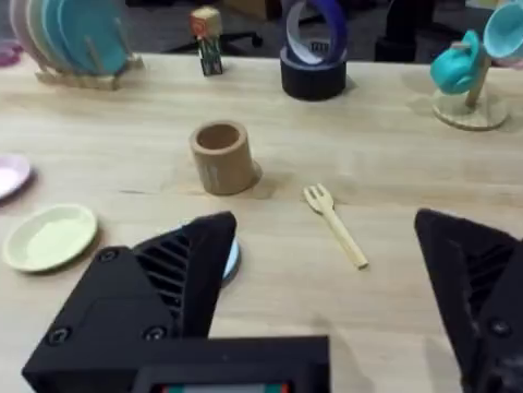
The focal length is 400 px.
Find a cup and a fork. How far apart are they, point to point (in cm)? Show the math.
Cup: at (222, 156), depth ~ 38.9 cm
Fork: at (335, 223), depth ~ 39.3 cm
Offset in the image plane ~ 12.7 cm
Depth offset = 39.3 - 38.9 = 0.4 cm
Total distance = sqrt(offset in the image plane**2 + depth offset**2) = sqrt(12.7**2 + 0.4**2) = 12.7 cm
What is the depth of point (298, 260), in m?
0.37
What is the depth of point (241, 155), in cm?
40.3
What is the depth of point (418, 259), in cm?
36.9
